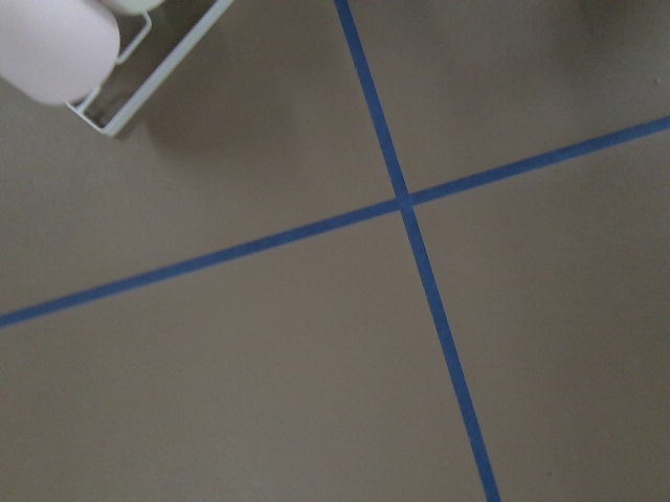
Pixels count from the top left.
estimated depth of the spot at 579,149:
37.5 centimetres
distance between the spot at 399,234 and the spot at 102,462:
27.3 centimetres
direct distance the spot at 579,149–the spot at 27,113:
41.4 centimetres
the spot at 555,455 camera distance:
36.8 centimetres
depth of the spot at 399,266:
36.6 centimetres
true distance the spot at 427,331 to the spot at 555,455:
13.6 centimetres
the spot at 399,234 camera distance:
36.6 centimetres
